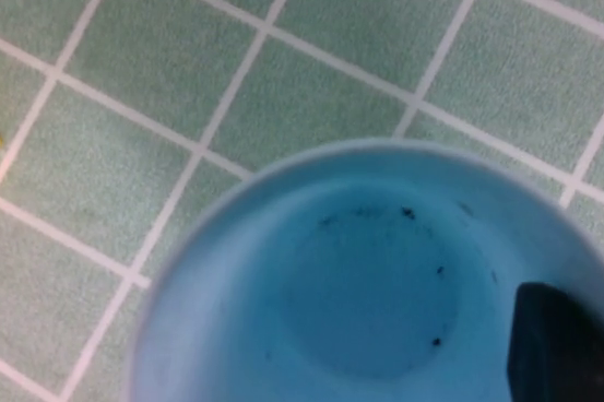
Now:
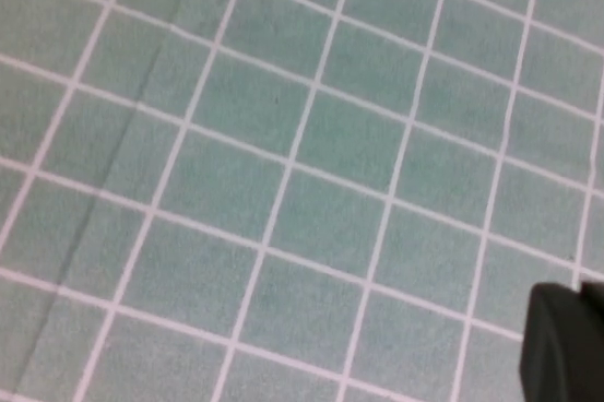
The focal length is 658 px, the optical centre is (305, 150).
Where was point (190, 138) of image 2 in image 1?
out of view
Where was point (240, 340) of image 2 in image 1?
out of view
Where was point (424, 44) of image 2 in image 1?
out of view
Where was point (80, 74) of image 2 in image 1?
out of view
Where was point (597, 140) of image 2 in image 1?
out of view
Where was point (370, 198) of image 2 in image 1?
out of view
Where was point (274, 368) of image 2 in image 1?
out of view
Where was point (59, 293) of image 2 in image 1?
out of view
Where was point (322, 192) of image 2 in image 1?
out of view
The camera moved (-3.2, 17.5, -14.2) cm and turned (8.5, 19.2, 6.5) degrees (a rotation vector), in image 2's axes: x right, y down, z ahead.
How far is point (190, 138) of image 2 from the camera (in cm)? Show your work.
Match in image 1: out of view, so can't triangulate
Depth ≈ 29.2 cm
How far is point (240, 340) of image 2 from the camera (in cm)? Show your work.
Match in image 1: out of view, so can't triangulate
Depth ≈ 27.5 cm
